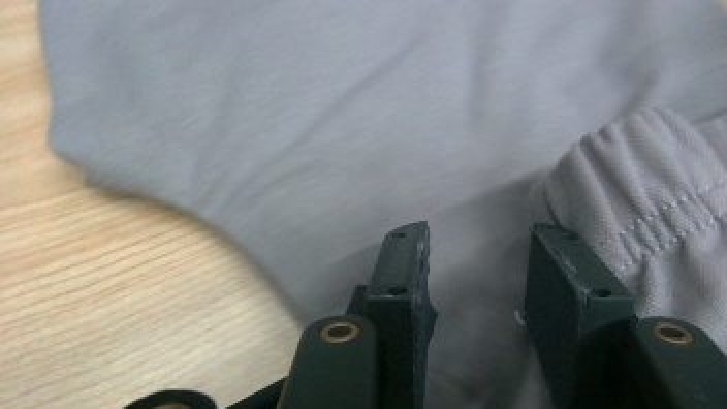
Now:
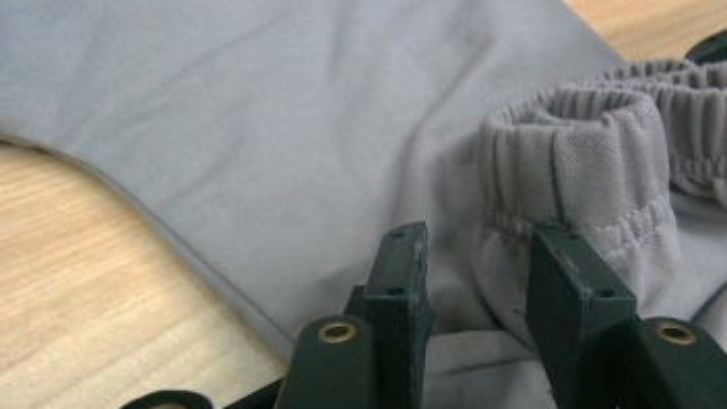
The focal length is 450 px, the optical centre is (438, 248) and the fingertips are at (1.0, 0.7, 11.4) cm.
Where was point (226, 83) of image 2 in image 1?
[364, 135]
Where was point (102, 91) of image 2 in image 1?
[239, 147]
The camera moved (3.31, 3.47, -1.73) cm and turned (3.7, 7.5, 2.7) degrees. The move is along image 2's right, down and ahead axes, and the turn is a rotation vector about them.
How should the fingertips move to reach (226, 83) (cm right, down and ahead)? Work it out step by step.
In image 1: (364, 135)
Lens distortion: small
With the camera's turn undone = (364, 135) rotated by (-3.7, -7.5, -2.7) degrees = (299, 167)
Shift in y = 167 − 83 = 84 px
Pixels from centre = 167 − 248 = -81 px
Depth = (focal length × move down − pixels from centre × move ahead) ÷ shift = (450 × 3.47 − (-81) × (-1.73)) ÷ 84 = (1561.5 − 140.13) ÷ 84 = 1421.37 ÷ 84 = 16.9 cm
Right of the camera = (x − centre x) × depth ÷ focal length = (226 − 438) × 16.9 ÷ 450 = -8.0 cm
Down from the camera = (y − centre y) × depth ÷ focal length = (83 − 248) × 16.9 ÷ 450 = -6.2 cm
Offset = (right, down, depth) − fingertips = (-8.0, -6.2, 16.9) − (1.0, 0.7, 11.4) = (-9.0, -6.9, 5.5) cm
Between the fingers? no
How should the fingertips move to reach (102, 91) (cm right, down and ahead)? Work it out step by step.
In image 1: (239, 147)
Lens distortion: small
With the camera's turn undone = (239, 147) rotated by (-3.7, -7.5, -2.7) degrees = (163, 183)
Shift in y = 183 − 91 = 92 px
Pixels from centre = 183 − 248 = -65 px
Depth = (focal length × move down − pixels from centre × move ahead) ÷ shift = (450 × 3.47 − (-65) × (-1.73)) ÷ 92 = (1561.5 − 112.45) ÷ 92 = 1449.05 ÷ 92 = 15.8 cm
Right of the camera = (x − centre x) × depth ÷ focal length = (102 − 438) × 15.8 ÷ 450 = -11.8 cm
Down from the camera = (y − centre y) × depth ÷ focal length = (91 − 248) × 15.8 ÷ 450 = -5.5 cm
Offset = (right, down, depth) − fingertips = (-11.8, -5.5, 15.8) − (1.0, 0.7, 11.4) = (-12.8, -6.2, 4.4) cm
Between the fingers? no
